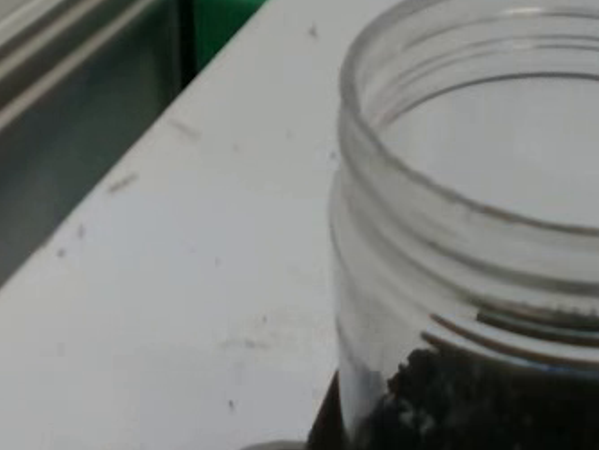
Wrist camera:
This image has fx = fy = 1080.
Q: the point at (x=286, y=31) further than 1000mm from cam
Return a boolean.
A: False
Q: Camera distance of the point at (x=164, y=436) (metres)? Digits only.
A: 0.37
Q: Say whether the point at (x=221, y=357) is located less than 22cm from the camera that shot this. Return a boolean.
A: False
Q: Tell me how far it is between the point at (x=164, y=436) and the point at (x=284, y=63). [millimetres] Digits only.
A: 283
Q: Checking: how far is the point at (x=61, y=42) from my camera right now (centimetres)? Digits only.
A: 70
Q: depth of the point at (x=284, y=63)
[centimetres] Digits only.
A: 60
